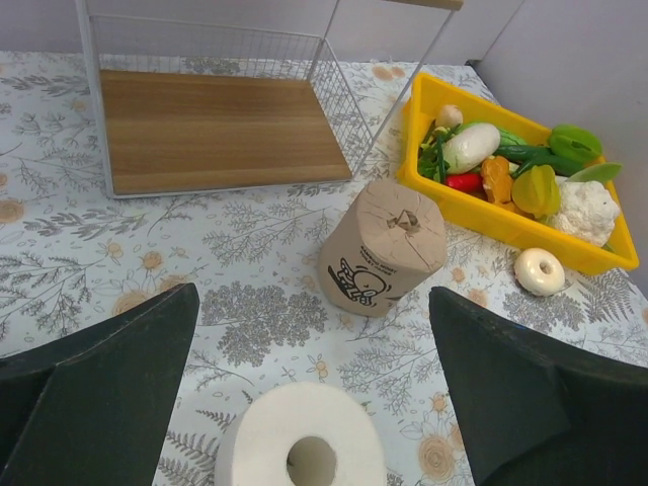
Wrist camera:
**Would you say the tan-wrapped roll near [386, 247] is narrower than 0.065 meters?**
no

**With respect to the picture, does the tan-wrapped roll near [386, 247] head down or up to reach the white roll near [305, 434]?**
down

